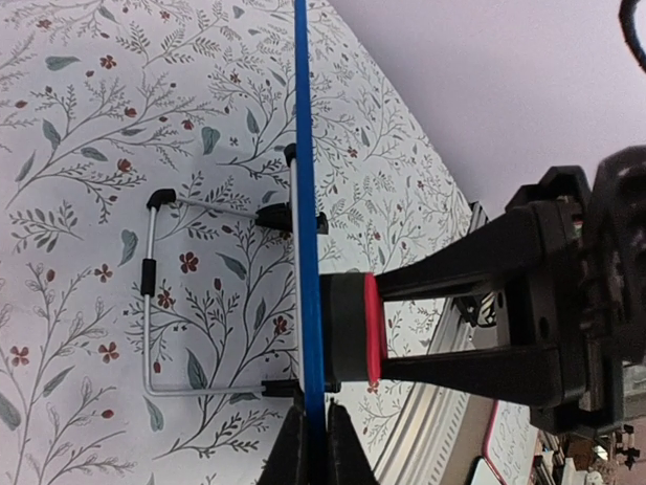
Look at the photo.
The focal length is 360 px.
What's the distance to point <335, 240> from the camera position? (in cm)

I'd say 38.3 cm.

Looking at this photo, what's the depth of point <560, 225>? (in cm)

10.6 cm.

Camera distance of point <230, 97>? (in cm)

Roughly 34.4 cm from the viewpoint.

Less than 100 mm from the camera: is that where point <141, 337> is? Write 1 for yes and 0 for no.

0

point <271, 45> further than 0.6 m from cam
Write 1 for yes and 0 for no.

0

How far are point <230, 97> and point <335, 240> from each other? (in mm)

Looks like 189 mm.

